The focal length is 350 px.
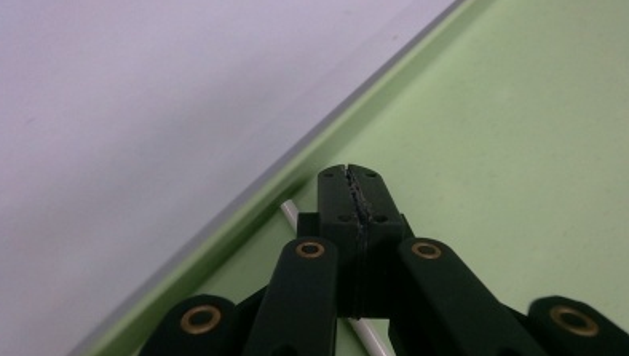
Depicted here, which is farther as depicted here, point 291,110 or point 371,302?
point 291,110

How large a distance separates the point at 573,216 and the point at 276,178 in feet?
0.349

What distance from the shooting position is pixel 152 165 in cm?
11.6

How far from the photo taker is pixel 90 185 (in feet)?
0.365

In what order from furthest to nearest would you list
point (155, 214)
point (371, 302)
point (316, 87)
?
point (316, 87) > point (155, 214) > point (371, 302)

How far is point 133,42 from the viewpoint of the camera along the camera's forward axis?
13.1 cm

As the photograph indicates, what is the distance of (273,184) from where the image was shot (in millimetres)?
109

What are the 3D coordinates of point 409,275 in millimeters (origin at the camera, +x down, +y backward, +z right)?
(18, -65, 18)

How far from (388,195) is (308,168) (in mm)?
36

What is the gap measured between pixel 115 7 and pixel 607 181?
0.203 m

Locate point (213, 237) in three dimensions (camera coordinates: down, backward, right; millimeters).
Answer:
(17, -101, -30)

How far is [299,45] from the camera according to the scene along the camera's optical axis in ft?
0.455

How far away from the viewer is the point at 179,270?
0.097 meters

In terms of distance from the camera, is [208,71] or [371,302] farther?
[208,71]

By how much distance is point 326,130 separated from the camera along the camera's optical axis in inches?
4.67

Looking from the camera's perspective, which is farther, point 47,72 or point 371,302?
point 47,72

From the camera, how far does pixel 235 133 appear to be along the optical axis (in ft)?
0.403

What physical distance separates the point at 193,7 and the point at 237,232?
0.097 metres

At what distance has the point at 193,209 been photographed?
0.368 feet

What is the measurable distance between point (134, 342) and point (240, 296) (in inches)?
1.19

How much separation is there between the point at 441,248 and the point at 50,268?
110mm

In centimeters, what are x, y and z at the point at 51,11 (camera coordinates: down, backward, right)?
(-6.5, -13.2, -10.2)

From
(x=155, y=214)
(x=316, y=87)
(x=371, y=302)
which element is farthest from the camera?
(x=316, y=87)
